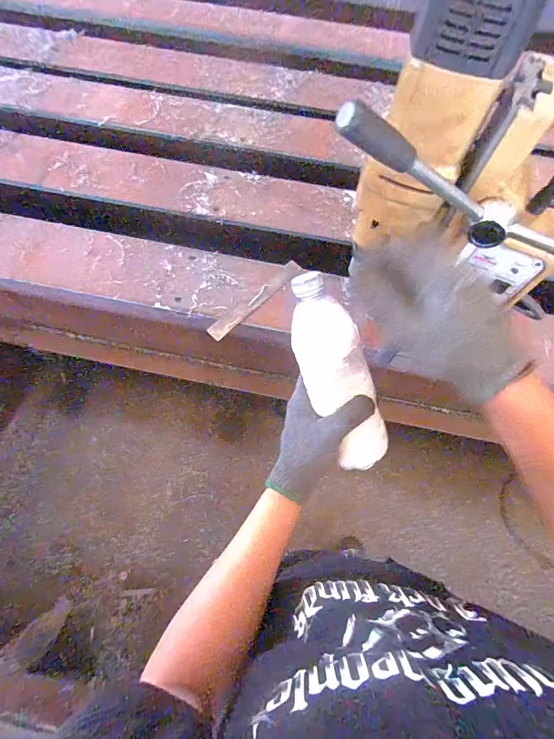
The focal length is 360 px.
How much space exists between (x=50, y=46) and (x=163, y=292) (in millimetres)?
905

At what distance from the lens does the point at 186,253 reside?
728mm

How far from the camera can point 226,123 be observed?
0.887 meters

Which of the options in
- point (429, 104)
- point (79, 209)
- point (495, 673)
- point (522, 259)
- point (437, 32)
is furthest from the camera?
point (79, 209)

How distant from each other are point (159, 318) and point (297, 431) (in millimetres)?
395

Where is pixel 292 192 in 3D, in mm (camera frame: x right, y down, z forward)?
(33, -379, 771)

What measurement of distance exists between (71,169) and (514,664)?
103.8 cm

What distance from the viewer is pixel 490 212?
413 millimetres

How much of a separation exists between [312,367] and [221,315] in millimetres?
337

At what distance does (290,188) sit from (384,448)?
604 millimetres

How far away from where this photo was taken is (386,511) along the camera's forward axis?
0.438 m

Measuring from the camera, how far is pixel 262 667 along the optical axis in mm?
336

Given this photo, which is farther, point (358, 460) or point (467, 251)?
point (467, 251)

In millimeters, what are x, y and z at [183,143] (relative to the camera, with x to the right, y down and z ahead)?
(-223, -539, 861)

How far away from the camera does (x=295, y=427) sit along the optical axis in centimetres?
41.6

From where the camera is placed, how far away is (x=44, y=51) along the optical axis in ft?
3.298

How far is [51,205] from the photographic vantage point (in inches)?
30.06

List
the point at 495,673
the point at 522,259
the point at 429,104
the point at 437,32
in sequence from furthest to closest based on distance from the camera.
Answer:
the point at 522,259, the point at 429,104, the point at 437,32, the point at 495,673

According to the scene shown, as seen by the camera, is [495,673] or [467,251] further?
[467,251]

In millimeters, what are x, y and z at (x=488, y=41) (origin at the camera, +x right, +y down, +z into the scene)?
(180, -279, 308)

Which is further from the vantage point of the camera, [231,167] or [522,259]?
[231,167]

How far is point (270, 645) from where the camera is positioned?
0.350 metres
